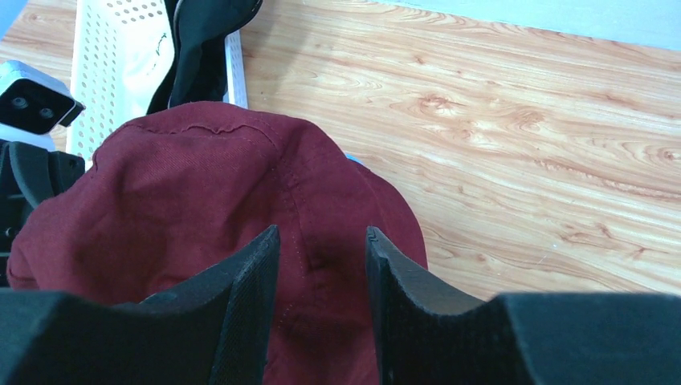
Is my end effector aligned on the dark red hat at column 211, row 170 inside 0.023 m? No.
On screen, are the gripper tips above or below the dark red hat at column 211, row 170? Below.
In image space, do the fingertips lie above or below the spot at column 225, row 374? Above.
